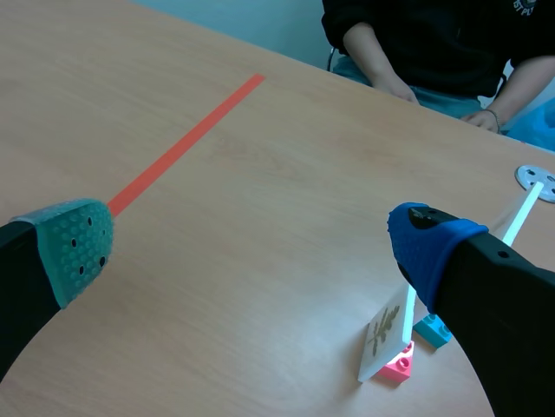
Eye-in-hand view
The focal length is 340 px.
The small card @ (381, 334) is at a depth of 0.271 m.
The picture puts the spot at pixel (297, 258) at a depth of 0.362 m.
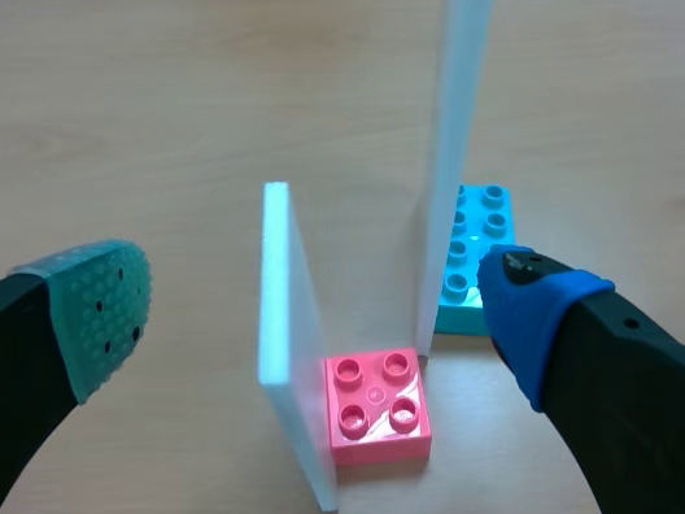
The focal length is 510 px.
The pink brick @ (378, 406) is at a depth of 0.165 m.
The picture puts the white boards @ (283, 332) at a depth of 0.097 m.
